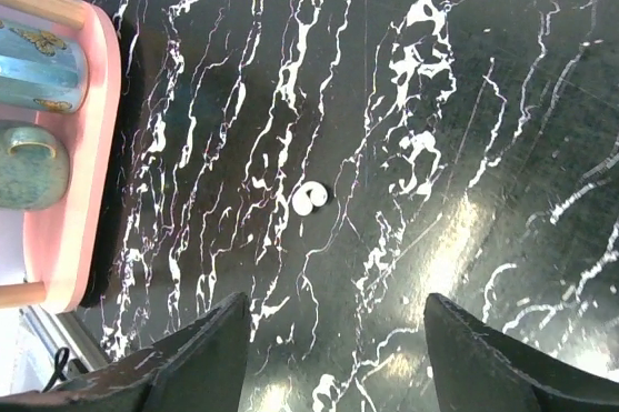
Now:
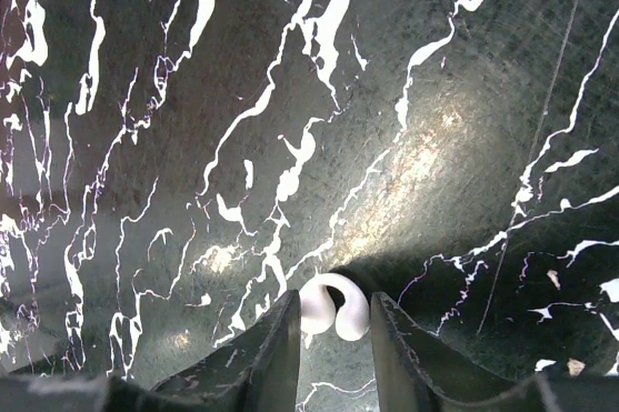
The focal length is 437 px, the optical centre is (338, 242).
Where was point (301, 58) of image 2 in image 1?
[281, 102]
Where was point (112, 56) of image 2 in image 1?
[199, 131]
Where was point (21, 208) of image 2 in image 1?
[143, 238]
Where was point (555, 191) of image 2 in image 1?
[375, 116]
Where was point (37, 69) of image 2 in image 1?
[158, 153]
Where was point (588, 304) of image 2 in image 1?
[397, 154]
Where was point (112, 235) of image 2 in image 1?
[198, 227]
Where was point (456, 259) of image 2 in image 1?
[351, 158]
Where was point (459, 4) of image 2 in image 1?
[332, 64]
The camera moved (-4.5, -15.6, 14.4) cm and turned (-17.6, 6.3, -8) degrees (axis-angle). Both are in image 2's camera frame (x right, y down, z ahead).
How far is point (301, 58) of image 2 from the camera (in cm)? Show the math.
In image 1: (281, 102)
Lens distortion: small
Without the rotation = (281, 102) rotated by (17.6, -6.3, 8) degrees = (251, -85)
Shift in y = -85 − 58 = -143 px
Pixels from centre = -85 − 242 = -327 px
Depth = (focal length × move down − pixels from centre × move ahead) ÷ shift = (437 × (-15.6) − (-327) × 14.4) ÷ (-143) = (-6817.2 − (-4708.8)) ÷ (-143) = -2108.4 ÷ (-143) = 14.7 cm
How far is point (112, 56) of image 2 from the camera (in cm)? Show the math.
In image 1: (199, 131)
Lens distortion: small
Without the rotation = (199, 131) rotated by (17.6, -6.3, 8) degrees = (149, -66)
Shift in y = -66 − 56 = -122 px
Pixels from centre = -66 − 242 = -308 px
Depth = (focal length × move down − pixels from centre × move ahead) ÷ shift = (437 × (-15.6) − (-308) × 14.4) ÷ (-122) = (-6817.2 − (-4435.2)) ÷ (-122) = -2382 ÷ (-122) = 19.5 cm
